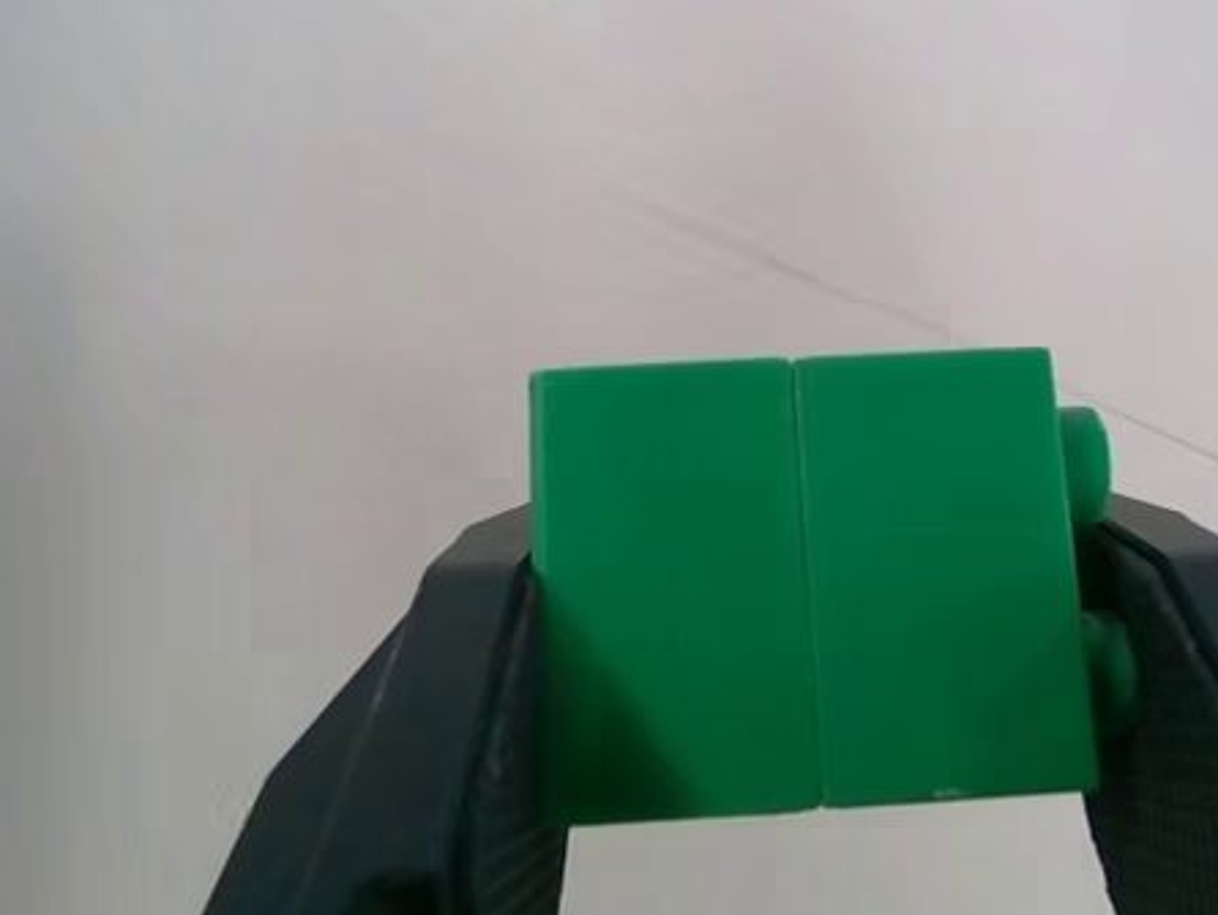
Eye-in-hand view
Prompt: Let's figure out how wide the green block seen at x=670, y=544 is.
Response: Looks like 19 mm.

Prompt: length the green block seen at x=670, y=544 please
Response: 32 mm, roughly.

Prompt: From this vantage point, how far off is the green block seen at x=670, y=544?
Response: Depth: 78 mm.

